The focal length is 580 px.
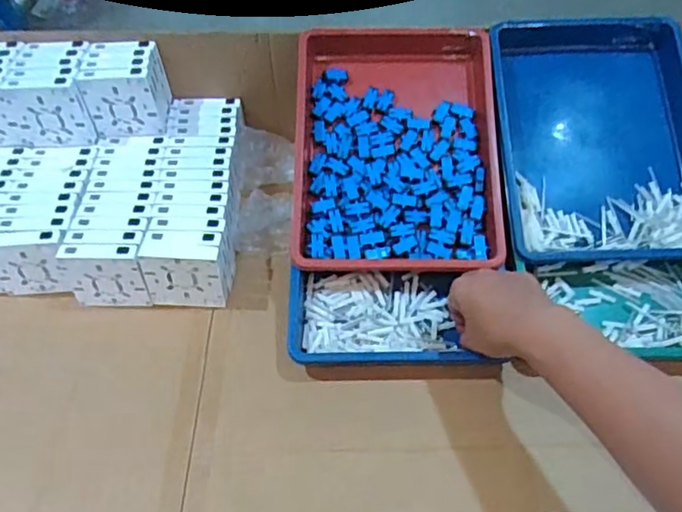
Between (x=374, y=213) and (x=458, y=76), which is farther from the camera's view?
(x=458, y=76)

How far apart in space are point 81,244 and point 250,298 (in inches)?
7.72

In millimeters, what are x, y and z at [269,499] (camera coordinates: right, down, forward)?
(-66, 227, 543)

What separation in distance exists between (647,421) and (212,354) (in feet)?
1.430

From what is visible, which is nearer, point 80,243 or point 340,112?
point 80,243

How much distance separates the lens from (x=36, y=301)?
2.334 ft

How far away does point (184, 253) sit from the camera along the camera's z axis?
0.634 meters

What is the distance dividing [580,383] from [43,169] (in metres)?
0.661

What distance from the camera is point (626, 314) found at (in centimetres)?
64.5

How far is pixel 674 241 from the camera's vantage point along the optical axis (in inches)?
25.59

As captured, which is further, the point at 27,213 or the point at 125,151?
the point at 125,151

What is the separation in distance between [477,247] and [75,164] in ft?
1.658

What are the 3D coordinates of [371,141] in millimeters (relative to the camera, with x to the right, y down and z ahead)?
(38, -140, 713)

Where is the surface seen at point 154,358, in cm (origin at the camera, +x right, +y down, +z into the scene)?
(-20.7, 11.4, 64.9)

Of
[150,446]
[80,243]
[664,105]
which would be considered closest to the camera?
[150,446]

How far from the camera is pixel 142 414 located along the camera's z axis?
60.3cm

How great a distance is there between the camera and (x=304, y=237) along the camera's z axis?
26.22 inches

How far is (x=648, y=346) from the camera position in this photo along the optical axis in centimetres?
61.6

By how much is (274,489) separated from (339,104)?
1.480 feet

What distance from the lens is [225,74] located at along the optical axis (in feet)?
2.630

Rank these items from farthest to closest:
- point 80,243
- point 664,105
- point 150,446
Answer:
point 664,105
point 80,243
point 150,446

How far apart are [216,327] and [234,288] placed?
0.057 metres

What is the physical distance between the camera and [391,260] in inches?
26.10
